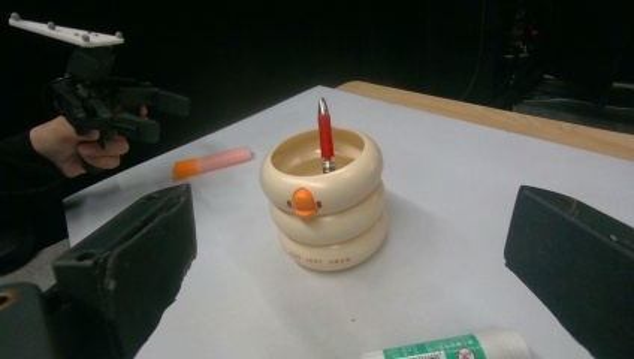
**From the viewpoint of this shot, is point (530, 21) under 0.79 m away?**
no

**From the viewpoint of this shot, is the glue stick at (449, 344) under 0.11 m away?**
no

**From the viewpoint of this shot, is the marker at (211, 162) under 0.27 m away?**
no

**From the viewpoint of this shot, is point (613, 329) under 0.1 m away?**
yes

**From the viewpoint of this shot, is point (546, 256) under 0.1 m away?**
yes

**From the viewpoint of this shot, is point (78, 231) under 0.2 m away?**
no

